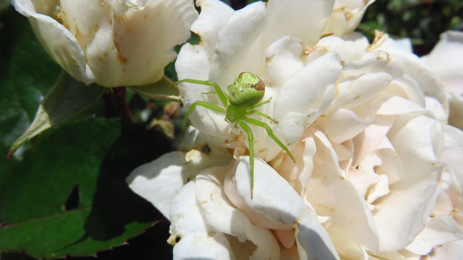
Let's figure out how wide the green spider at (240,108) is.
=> 0.017 m
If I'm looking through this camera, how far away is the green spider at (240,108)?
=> 0.082 m
